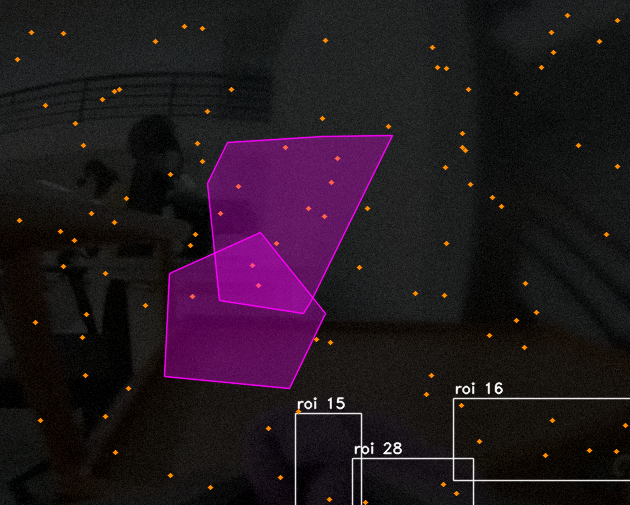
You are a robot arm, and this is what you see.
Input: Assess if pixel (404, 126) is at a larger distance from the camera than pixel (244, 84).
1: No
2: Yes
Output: 1
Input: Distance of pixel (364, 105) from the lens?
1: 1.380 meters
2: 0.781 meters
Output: 2
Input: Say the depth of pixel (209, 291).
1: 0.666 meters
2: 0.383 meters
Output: 2
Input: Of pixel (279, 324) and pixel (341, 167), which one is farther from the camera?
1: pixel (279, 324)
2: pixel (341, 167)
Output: 2
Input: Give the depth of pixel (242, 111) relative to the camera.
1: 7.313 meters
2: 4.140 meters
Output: 2
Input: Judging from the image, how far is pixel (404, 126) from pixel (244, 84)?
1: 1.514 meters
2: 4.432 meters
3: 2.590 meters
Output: 2
